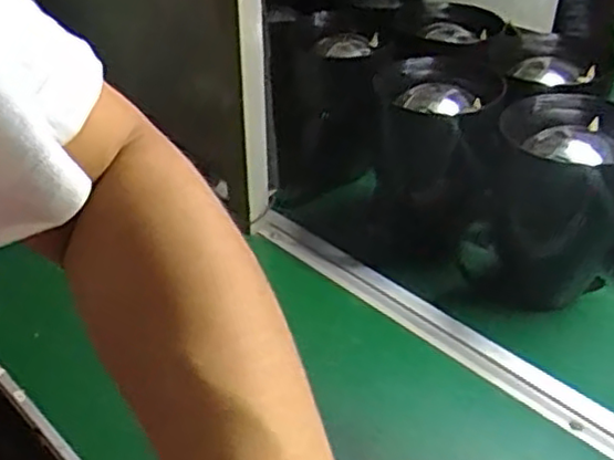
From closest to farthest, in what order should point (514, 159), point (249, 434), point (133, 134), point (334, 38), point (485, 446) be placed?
point (249, 434), point (133, 134), point (485, 446), point (514, 159), point (334, 38)

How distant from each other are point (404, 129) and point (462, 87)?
72 mm

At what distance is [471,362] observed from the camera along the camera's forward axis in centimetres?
70.6

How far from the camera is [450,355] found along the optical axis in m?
0.717

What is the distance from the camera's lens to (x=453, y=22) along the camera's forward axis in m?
0.948

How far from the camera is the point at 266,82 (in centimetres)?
78.5

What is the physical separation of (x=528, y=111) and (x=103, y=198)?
1.799ft

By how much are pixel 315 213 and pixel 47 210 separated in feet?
2.215

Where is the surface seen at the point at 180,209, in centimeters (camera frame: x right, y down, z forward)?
(-4.7, -0.8, 27.5)

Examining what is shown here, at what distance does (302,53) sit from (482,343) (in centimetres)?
39.9

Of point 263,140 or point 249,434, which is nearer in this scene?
point 249,434

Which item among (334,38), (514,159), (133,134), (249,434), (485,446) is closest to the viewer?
(249,434)

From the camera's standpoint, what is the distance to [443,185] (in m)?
0.796

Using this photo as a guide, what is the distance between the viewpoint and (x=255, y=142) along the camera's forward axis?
81.5cm

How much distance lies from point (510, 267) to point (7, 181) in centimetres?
61.9

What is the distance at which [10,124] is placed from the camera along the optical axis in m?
0.222

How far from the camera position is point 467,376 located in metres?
0.698

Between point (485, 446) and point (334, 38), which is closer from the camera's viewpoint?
point (485, 446)

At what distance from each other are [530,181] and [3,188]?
578 millimetres

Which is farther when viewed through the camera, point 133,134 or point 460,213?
point 460,213

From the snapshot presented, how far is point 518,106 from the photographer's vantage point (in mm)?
741

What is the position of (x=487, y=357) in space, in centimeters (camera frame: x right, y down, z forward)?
(16.8, 12.0, 70.4)

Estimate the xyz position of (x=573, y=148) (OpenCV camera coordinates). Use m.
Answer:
(0.238, -0.072, 0.692)
